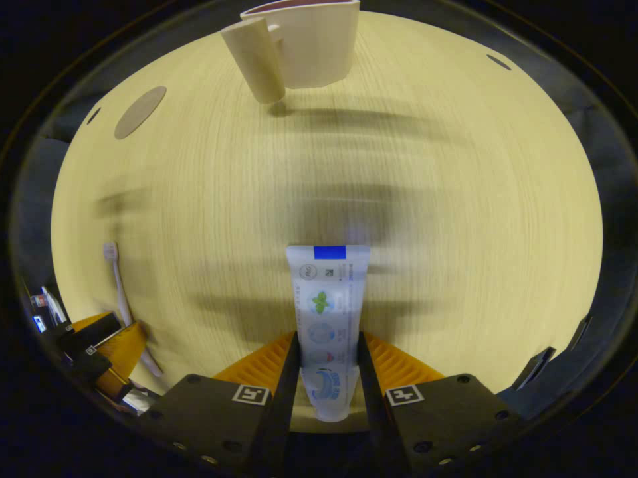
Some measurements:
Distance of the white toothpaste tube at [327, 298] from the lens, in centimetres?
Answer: about 11.7 cm
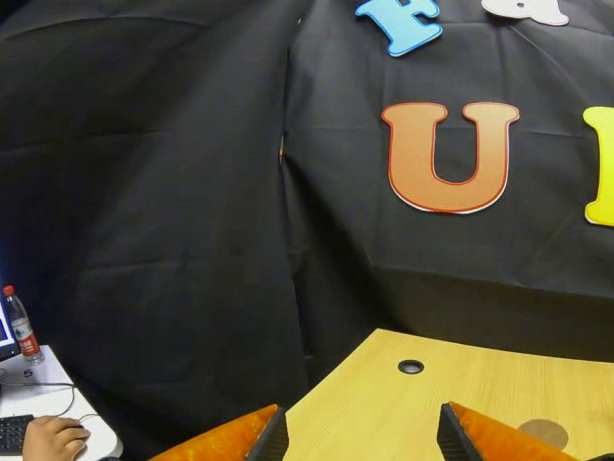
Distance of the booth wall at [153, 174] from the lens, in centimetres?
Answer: about 60.7 cm
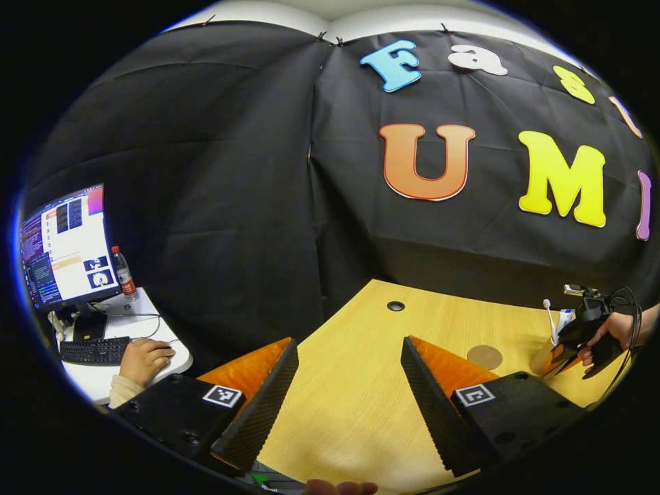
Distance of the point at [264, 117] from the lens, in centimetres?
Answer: about 57.5 cm
